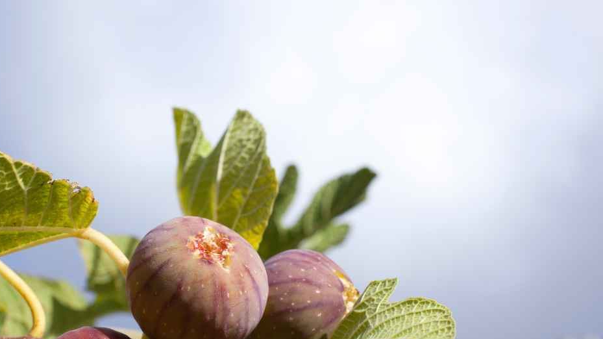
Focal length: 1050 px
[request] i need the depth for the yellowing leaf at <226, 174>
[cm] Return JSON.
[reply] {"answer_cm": 43.7}
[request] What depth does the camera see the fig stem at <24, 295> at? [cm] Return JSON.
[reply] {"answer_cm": 40.3}
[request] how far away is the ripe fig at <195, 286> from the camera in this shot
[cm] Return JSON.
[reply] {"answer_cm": 32.8}
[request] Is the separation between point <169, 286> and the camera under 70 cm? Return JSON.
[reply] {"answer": true}
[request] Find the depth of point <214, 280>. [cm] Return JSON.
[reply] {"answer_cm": 33.0}
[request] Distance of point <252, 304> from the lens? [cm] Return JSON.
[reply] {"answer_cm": 33.9}
